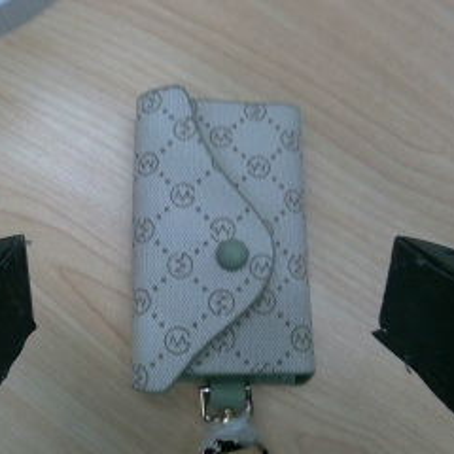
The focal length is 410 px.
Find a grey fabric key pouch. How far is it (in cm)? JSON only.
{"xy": [222, 288], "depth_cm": 13.7}
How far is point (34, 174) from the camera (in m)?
0.17
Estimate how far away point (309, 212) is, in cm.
16.8
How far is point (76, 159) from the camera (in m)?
0.17
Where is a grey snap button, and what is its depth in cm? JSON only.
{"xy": [233, 250], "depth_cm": 13.9}
